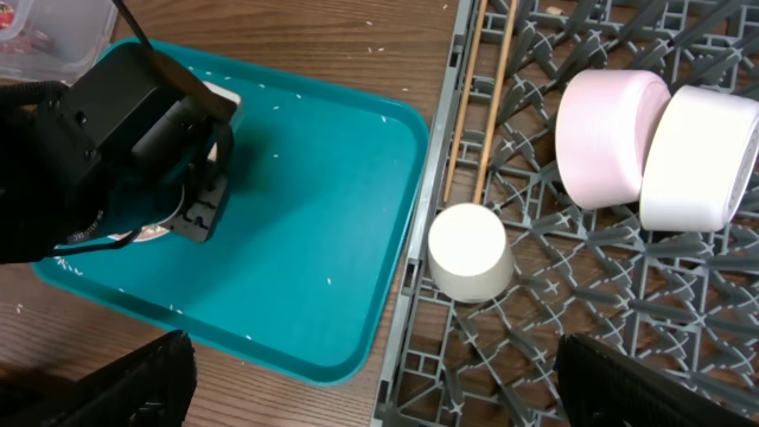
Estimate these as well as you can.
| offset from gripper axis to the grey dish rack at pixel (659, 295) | Right 10.3 in / down 5.8 in. |
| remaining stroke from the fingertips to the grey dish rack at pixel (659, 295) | 8.7 in. |
